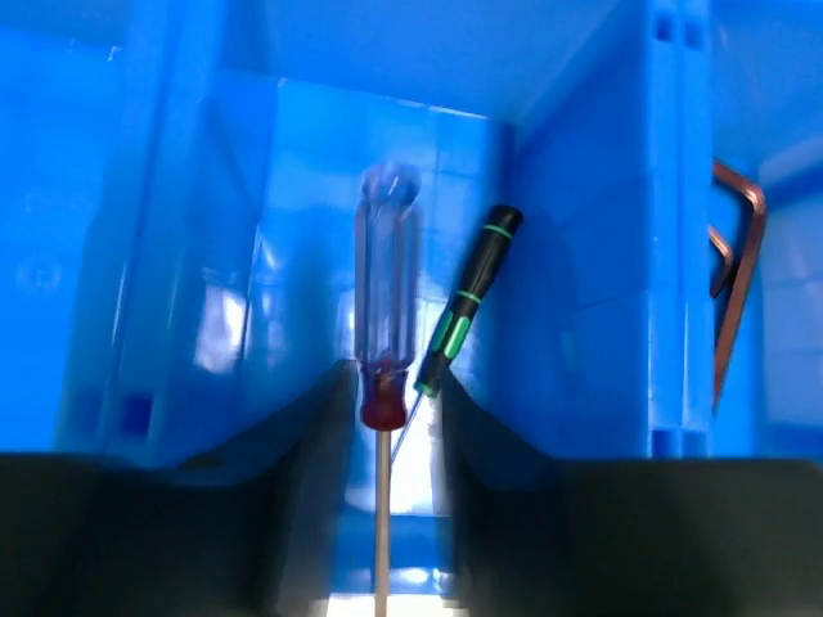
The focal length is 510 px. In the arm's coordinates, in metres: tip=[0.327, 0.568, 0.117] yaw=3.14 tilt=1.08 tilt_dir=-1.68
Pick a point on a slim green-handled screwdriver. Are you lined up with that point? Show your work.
Slim green-handled screwdriver: at (484, 262)
Where the gripper would land if lowered straight down: (390, 372)
Offset right in the picture ≈ 0.057 m
Offset up in the picture ≈ 0.058 m
Picture right, in the arm's axes = (cos(yaw), sin(yaw)) = (cos(3.14), sin(3.14)) = (-1.000, 0.002)
Picture up, in the arm's axes = (-sin(yaw), cos(yaw)) = (-0.002, -1.000)
Move = offset right × picture right + offset up × picture up = 0.057 × (-1.000, 0.002) + 0.058 × (-0.002, -1.000) = (-0.057, -0.058) m
Goal = tip + move = (0.327, 0.568) + (-0.057, -0.058) = (0.270, 0.510) m
Length of the move = √((-0.057)² + (-0.058)²) = 0.081 m
Lined up (within 0.02 m)? 0.081 ≥ 0.02, so no
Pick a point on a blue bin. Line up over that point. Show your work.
Blue bin: at (189, 142)
Where the gripper would land if lowered straight down: (390, 372)
Offset right in the picture ≈ -0.057 m
Offset up in the picture ≈ 0.058 m
Picture right, in the arm's axes = (cos(yaw), sin(yaw)) = (cos(3.14), sin(3.14)) = (-1.000, 0.002)
Picture up, in the arm's axes = (-sin(yaw), cos(yaw)) = (-0.002, -1.000)
Move = offset right × picture right + offset up × picture up = -0.057 × (-1.000, 0.002) + 0.058 × (-0.002, -1.000) = (0.057, -0.058) m
Goal = tip + move = (0.327, 0.568) + (0.057, -0.058) = (0.384, 0.510) m
Length of the move = √(0.057² + (-0.058)²) = 0.081 m
Lined up already (within 0.02 m)? 0.081 ≥ 0.02, so no
